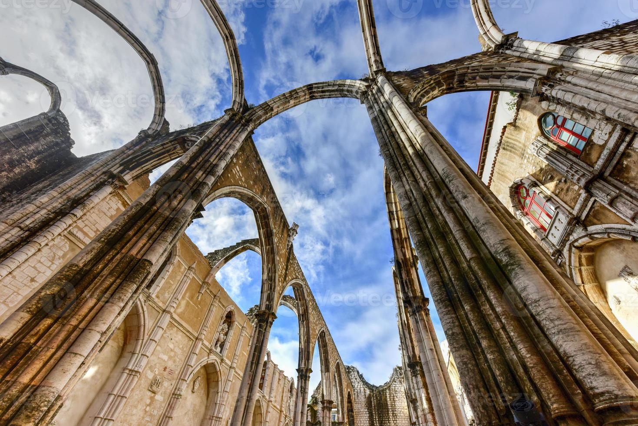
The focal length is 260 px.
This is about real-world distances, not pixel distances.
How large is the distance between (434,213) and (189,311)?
1036cm

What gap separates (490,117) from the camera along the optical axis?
977 cm

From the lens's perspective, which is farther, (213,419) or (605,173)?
(213,419)

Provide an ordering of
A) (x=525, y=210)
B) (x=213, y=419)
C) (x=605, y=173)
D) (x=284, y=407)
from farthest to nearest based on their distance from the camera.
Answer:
(x=284, y=407) → (x=213, y=419) → (x=525, y=210) → (x=605, y=173)

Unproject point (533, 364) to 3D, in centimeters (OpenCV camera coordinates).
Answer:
(153, 109, 183)

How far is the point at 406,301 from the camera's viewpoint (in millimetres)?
7969

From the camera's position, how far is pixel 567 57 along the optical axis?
5.51 meters

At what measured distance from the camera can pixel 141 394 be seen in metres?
7.84

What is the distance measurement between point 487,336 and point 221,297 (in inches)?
479

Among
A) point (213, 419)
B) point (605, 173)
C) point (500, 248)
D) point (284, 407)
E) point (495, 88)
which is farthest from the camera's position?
point (284, 407)

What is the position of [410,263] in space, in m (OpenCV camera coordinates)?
(3.30, 1.80, 9.22)

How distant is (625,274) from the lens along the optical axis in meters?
5.89

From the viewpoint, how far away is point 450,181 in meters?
3.31

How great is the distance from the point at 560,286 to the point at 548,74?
5.92m

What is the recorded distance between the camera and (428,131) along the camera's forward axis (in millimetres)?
4441

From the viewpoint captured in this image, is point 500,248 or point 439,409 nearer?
point 500,248

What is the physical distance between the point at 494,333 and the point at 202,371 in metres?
12.3

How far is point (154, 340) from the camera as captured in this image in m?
8.31

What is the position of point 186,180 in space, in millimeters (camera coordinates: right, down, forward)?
(-2599, -646, 5047)

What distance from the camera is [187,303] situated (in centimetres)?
1022

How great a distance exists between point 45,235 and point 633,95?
11.2 metres

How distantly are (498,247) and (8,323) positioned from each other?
469cm

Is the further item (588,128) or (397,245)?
(397,245)
